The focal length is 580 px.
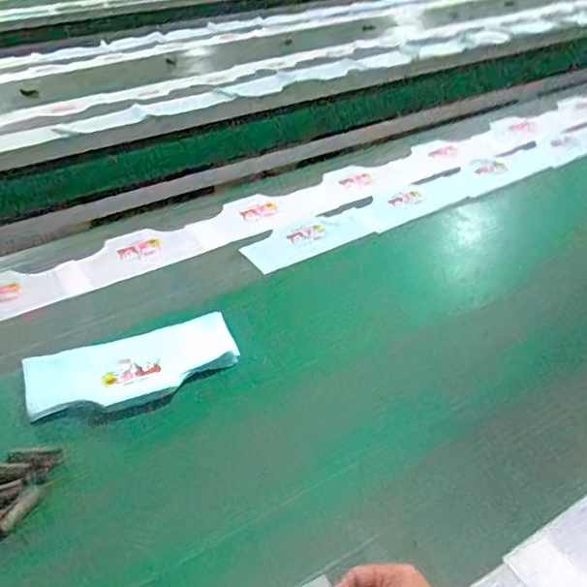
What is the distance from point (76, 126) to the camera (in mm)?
1833

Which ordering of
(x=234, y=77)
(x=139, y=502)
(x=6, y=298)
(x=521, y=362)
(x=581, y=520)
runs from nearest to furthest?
(x=581, y=520)
(x=139, y=502)
(x=521, y=362)
(x=6, y=298)
(x=234, y=77)

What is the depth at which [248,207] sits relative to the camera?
1280mm

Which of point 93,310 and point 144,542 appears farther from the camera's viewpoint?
point 93,310

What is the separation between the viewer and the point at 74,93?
2256 mm

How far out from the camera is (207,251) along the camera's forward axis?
3.718ft

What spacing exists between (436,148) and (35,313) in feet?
3.245

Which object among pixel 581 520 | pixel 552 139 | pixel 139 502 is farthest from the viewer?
pixel 552 139

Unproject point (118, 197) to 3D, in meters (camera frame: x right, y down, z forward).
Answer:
(-0.523, -0.288, 1.748)

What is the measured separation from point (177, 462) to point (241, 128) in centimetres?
114.8

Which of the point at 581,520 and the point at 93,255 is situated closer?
the point at 581,520

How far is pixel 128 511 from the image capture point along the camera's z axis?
70.6 cm

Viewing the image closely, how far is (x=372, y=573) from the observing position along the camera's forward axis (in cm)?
50.5

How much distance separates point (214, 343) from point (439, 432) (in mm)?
345

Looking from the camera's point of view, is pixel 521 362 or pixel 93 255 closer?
pixel 521 362

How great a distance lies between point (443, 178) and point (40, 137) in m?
1.221

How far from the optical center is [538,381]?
80.7 centimetres

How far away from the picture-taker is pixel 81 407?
776 mm

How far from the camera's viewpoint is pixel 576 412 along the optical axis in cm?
80.7

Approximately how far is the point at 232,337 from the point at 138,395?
0.552ft

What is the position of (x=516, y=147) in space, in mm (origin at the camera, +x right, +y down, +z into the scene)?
(573, -374, 1500)

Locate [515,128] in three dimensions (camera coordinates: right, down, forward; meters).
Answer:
(0.596, -0.443, 1.567)

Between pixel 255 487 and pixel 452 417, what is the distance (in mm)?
265
